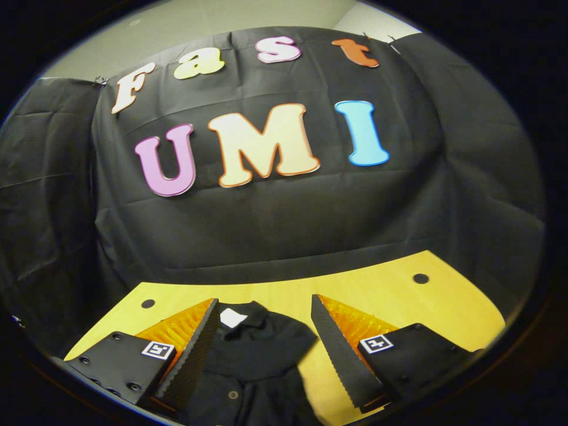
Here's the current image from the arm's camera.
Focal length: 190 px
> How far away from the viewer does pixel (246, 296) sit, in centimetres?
48.2 centimetres
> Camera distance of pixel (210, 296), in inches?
19.3 inches
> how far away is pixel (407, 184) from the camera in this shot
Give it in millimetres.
675 millimetres
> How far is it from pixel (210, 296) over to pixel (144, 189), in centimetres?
55.6 centimetres
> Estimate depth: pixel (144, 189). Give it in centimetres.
64.6 centimetres
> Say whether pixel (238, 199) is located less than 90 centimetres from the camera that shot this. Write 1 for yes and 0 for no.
1
